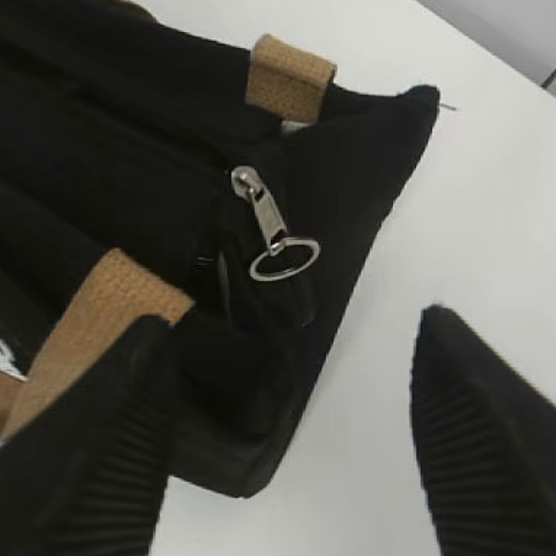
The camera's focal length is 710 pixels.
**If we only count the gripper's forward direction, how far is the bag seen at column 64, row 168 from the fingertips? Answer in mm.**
around 89 millimetres

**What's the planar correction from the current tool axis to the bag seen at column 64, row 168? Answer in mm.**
left 63 millimetres; up 5 millimetres

